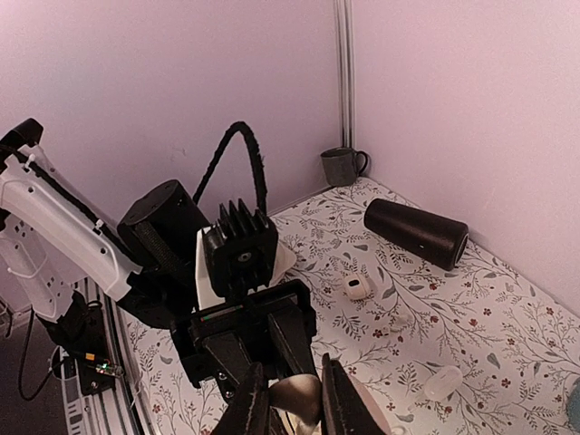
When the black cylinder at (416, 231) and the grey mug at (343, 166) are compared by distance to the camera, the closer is the black cylinder.
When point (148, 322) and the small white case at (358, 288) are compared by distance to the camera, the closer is point (148, 322).
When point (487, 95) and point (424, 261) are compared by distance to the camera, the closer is point (487, 95).
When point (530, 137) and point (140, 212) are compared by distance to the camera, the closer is point (140, 212).
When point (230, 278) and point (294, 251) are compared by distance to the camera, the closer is point (230, 278).
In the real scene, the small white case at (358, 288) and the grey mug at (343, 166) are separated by 38 centimetres, point to point.
